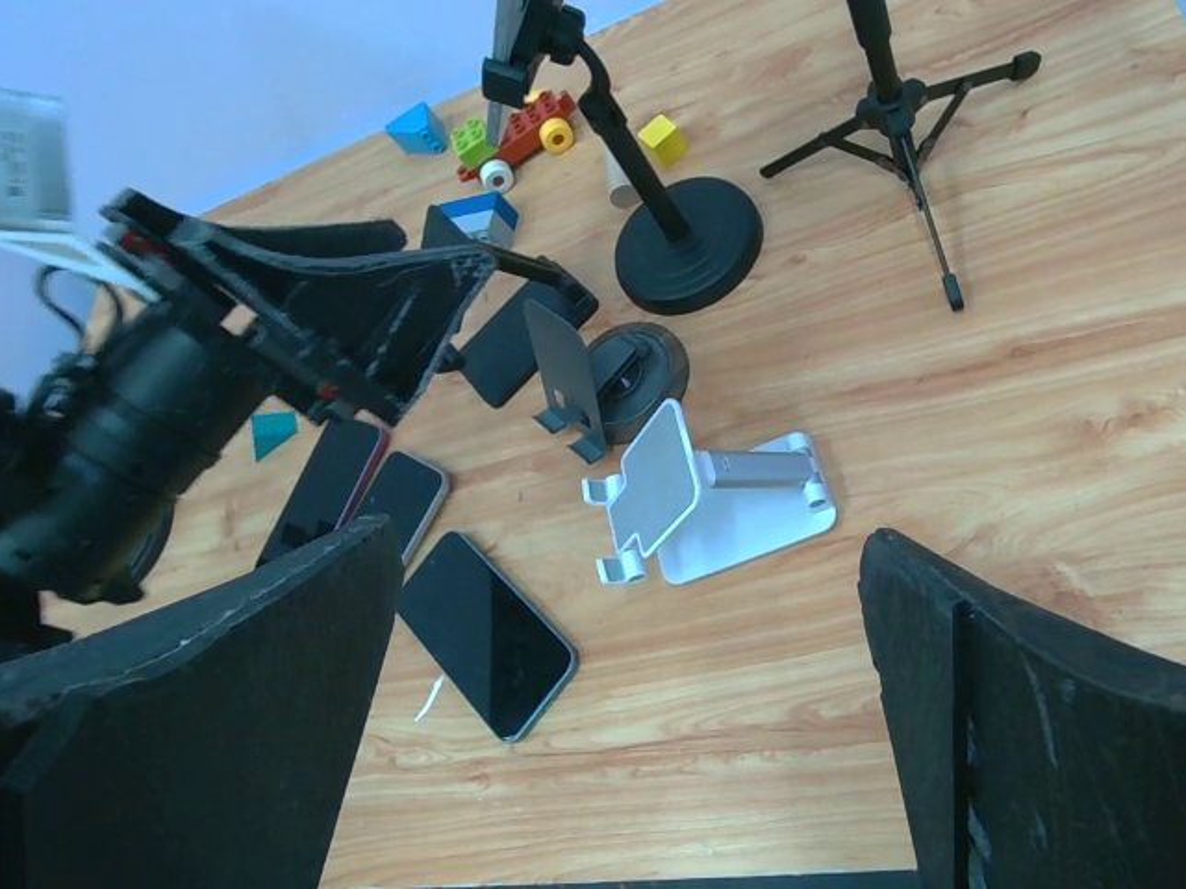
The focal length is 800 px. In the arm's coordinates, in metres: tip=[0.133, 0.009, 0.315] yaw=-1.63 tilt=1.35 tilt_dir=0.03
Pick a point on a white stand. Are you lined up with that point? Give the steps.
White stand: at (690, 491)
Going straight down, the gripper lands at: (889, 720)
Gap right in the picture ≈ -0.068 m
Gap up in the picture ≈ 0.101 m
Picture right, in the arm's axes = (cos(yaw), sin(yaw)) = (cos(-1.63), sin(-1.63)) = (-0.059, -0.998)
Picture up, in the arm's axes = (-sin(yaw), cos(yaw)) = (0.998, -0.059)
Move = gap right * picture right + gap up * picture up = -0.068 * (-0.059, -0.998) + 0.101 * (0.998, -0.059) = (0.105, 0.062) m
Target = tip + move = (0.133, 0.009) + (0.105, 0.062) = (0.238, 0.071) m
Length of the move = sqrt(0.105^2 + 0.062^2) = 0.122 m
Lined up (within 0.02 m)? 0.122 >= 0.02, so no
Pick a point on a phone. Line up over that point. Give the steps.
Phone: at (504, 656)
Going straight down, the gripper lands at: (889, 720)
Gap right in the picture ≈ -0.231 m
Gap up in the picture ≈ 0.051 m
Picture right, in the arm's axes = (cos(yaw), sin(yaw)) = (cos(-1.63), sin(-1.63)) = (-0.059, -0.998)
Picture up, in the arm's axes = (-sin(yaw), cos(yaw)) = (0.998, -0.059)
Move = gap right * picture right + gap up * picture up = -0.231 * (-0.059, -0.998) + 0.051 * (0.998, -0.059) = (0.065, 0.228) m
Target = tip + move = (0.133, 0.009) + (0.065, 0.228) = (0.198, 0.237) m
Length of the move = sqrt(0.065^2 + 0.228^2) = 0.237 m
Lined up to begin with (within 0.02 m)? 0.237 >= 0.02, so no
